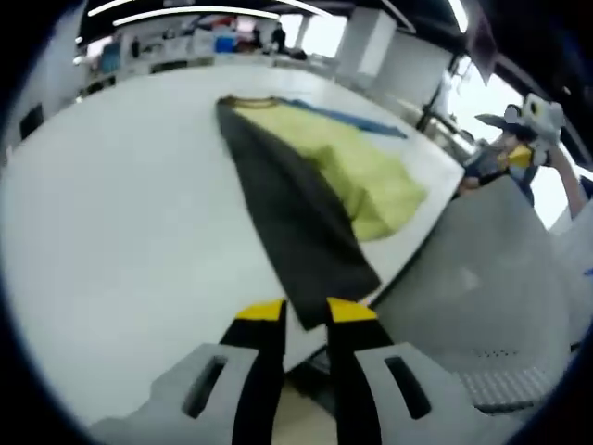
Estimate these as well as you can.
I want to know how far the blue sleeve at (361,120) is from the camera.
20.6 in from the camera.
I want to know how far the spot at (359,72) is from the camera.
129.7 in from the camera.
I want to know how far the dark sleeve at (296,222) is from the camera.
7.5 in from the camera.
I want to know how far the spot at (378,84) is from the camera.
161.5 in from the camera.
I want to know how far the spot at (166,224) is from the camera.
6.0 in from the camera.
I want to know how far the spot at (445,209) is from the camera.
13.8 in from the camera.
